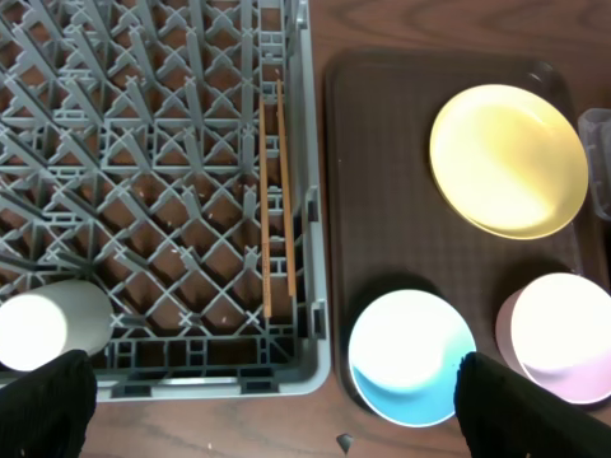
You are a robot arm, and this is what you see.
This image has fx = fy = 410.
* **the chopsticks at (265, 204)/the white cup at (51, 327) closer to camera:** The white cup
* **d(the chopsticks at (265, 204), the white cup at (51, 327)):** 8.8 inches
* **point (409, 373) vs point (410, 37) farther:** Point (410, 37)
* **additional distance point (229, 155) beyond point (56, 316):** 5.8 inches
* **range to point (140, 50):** 16.8 inches
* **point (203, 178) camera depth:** 17.0 inches
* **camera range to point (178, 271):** 16.2 inches
